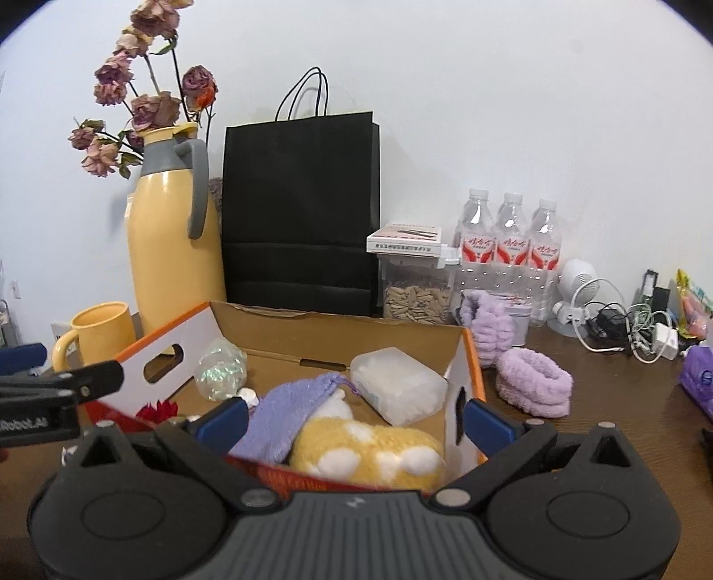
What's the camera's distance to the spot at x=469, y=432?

Looks like 124mm.

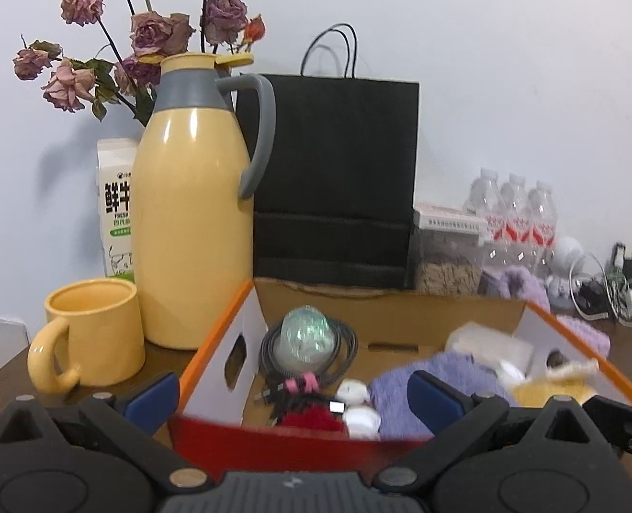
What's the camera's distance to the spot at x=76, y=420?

Looks like 73mm.

